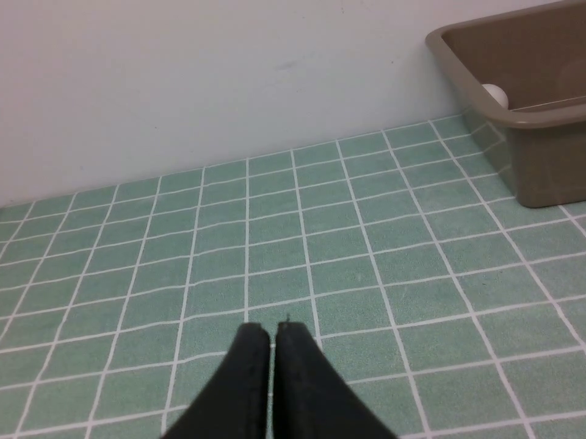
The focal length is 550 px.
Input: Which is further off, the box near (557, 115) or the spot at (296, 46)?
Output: I'd go with the spot at (296, 46).
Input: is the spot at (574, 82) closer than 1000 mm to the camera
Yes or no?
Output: yes
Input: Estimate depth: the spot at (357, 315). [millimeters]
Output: The spot at (357, 315) sits about 364 mm away.
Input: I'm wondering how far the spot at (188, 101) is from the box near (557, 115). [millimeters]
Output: It comes to 342 mm.
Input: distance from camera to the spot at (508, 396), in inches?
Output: The spot at (508, 396) sits about 11.7 in away.
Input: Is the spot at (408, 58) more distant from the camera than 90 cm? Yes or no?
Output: no
